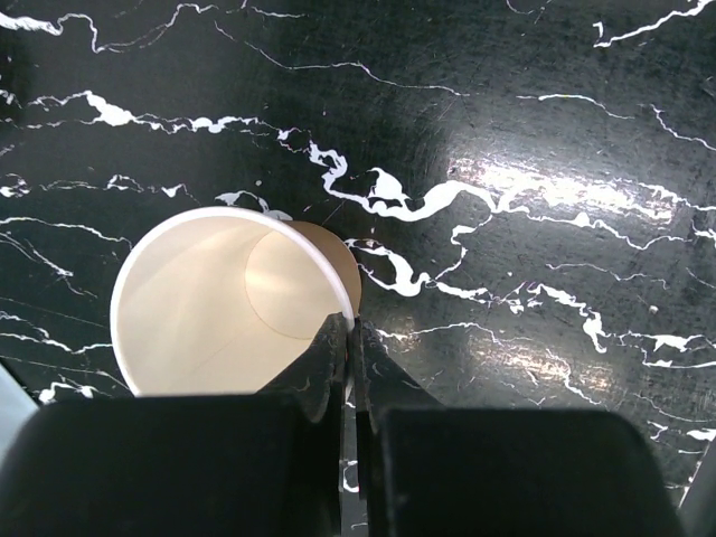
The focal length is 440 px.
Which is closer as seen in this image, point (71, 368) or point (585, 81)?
point (585, 81)

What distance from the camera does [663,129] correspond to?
20.2 centimetres

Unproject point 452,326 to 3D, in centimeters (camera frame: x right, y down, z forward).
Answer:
(5.0, 2.9, 23.7)

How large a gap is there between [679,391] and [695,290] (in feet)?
0.181

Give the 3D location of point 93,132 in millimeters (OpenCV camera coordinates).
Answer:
(-148, -78, 240)

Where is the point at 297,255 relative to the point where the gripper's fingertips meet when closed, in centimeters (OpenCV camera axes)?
(-2.7, -2.7, 5.3)

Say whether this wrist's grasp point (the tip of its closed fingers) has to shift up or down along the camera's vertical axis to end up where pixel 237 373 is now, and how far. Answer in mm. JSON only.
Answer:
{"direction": "down", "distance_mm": 22}

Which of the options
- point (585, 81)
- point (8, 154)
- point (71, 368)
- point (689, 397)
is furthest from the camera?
point (71, 368)

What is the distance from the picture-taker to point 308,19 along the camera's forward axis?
212 mm

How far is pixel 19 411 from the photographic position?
0.917 ft

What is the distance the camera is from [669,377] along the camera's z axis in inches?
8.94

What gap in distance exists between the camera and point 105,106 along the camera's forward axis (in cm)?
23.5

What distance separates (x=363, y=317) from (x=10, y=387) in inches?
9.33

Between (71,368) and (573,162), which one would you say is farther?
(71,368)

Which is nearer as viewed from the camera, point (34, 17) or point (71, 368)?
point (34, 17)

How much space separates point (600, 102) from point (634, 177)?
40 millimetres

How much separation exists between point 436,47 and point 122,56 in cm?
16.4

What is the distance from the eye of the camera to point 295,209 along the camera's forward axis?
0.767 ft

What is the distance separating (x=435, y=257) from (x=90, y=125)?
203mm

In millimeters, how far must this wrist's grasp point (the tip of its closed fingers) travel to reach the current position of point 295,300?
65

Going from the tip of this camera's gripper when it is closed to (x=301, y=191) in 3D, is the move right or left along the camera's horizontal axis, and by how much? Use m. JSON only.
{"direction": "left", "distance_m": 0.029}

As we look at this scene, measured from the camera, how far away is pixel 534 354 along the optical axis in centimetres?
23.4

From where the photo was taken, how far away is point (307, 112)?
22.2 centimetres

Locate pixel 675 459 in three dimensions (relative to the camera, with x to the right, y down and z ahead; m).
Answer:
(0.172, 0.102, 0.236)

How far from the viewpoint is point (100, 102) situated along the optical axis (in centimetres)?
23.5

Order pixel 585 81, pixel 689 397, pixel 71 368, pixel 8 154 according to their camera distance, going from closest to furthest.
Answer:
pixel 585 81 < pixel 689 397 < pixel 8 154 < pixel 71 368

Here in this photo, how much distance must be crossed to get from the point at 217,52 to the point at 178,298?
0.135 m
